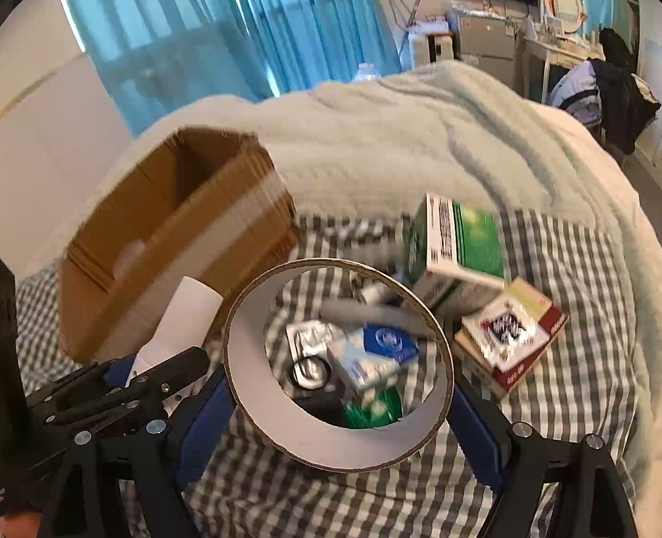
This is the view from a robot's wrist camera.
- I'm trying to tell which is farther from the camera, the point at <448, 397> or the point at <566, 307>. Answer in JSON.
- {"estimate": "point at <566, 307>"}
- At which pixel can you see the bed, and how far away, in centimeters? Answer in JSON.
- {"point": [434, 132], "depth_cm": 44.7}
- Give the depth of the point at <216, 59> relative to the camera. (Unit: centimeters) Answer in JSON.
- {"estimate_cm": 128.3}
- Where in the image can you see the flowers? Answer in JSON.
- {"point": null}
